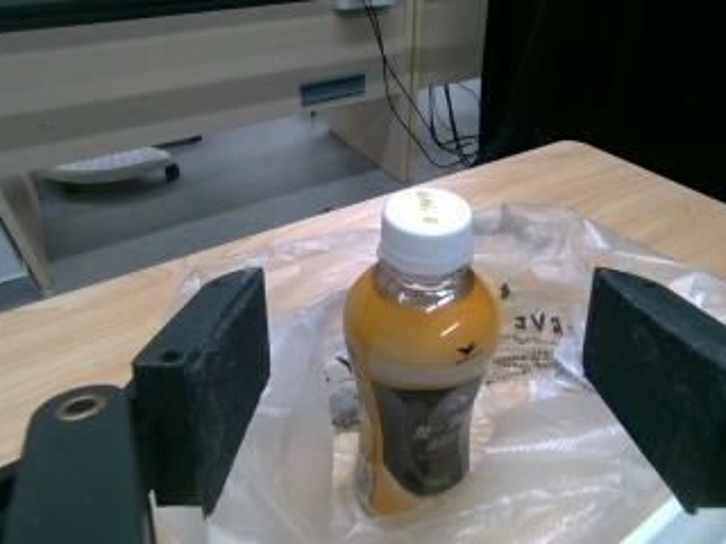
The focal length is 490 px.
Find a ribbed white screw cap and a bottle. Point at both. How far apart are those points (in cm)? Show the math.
Ribbed white screw cap: pixel (425, 214), depth ≈ 15.7 cm
Bottle: pixel (418, 302), depth ≈ 16.4 cm
Difference in the image plane ≈ 2.9 cm
Depth difference = 16.4 - 15.7 = 0.7 cm
Straight-line distance = √(difference in the image plane² + depth difference²) = √(2.9² + 0.7²) = 3.0 cm
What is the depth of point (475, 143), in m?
1.874
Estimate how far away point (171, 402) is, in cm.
6.7
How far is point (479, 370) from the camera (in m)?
0.174
